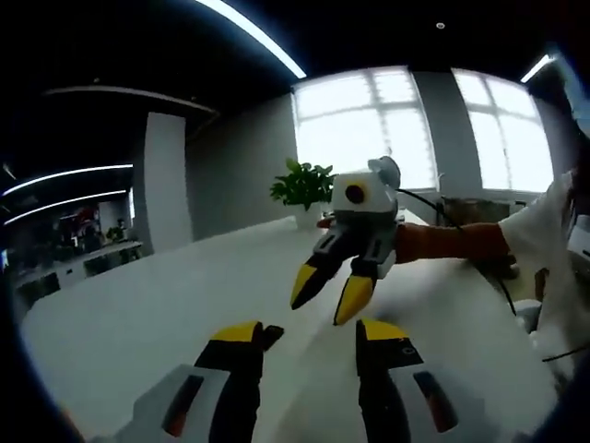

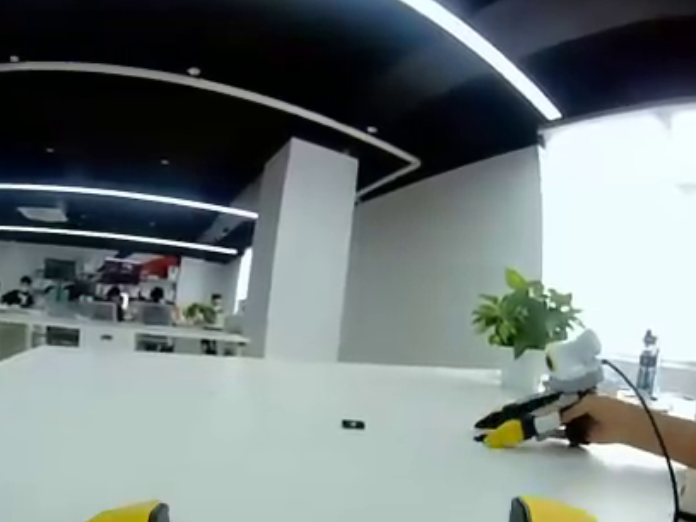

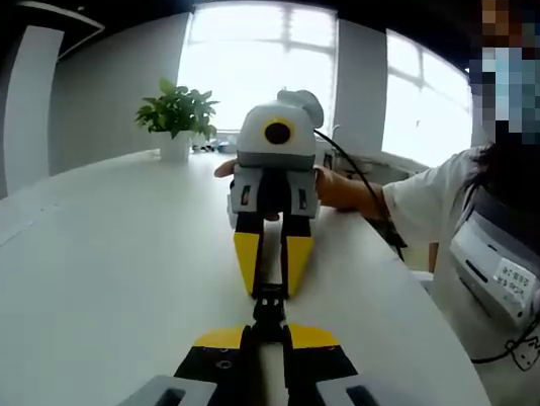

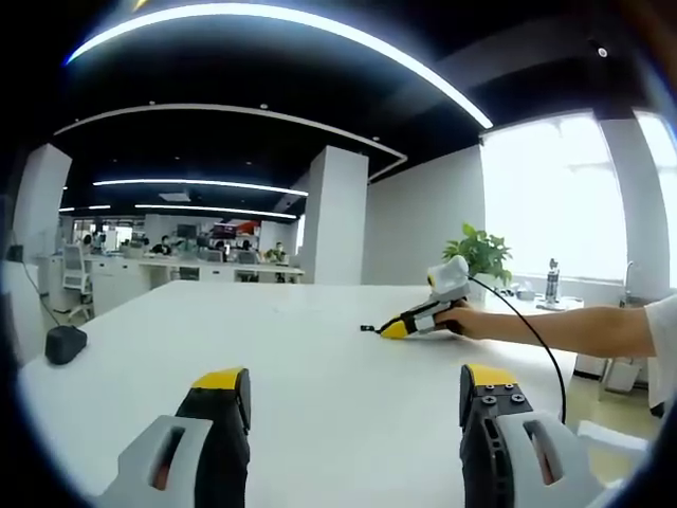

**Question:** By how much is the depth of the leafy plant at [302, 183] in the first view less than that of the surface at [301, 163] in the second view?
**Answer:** 220.6 centimeters.

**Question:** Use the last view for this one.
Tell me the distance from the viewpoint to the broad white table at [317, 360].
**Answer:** 29.8 centimeters.

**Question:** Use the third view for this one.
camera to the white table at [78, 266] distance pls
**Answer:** 14.7 centimeters.

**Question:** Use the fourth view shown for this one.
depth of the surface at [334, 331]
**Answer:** 43.6 centimeters.

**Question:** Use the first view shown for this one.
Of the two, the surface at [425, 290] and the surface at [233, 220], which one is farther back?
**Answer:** The surface at [233, 220].

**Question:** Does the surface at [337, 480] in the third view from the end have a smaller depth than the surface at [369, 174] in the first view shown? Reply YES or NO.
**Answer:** NO.

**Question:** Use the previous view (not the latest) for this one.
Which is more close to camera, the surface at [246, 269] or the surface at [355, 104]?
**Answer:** The surface at [246, 269].

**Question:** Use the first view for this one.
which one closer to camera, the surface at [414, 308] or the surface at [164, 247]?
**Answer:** The surface at [414, 308].

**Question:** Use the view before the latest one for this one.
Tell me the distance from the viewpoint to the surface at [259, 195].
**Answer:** 20.3 centimeters.

